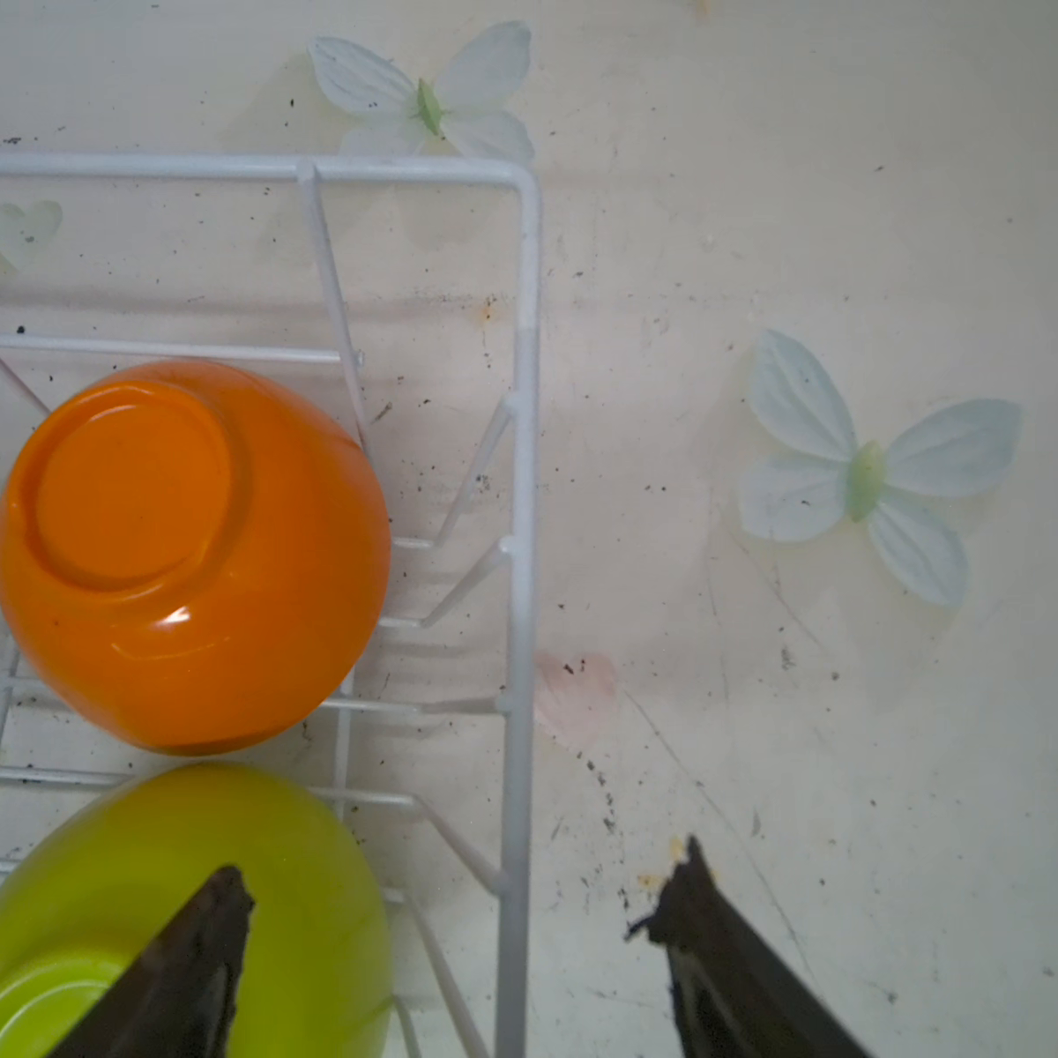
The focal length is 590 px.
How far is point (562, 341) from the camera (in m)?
0.24
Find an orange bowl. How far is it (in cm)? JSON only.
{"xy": [191, 519], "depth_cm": 14.4}
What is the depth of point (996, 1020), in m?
0.19
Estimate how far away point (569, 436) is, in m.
0.23
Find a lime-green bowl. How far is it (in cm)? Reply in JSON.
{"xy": [92, 894], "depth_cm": 12.8}
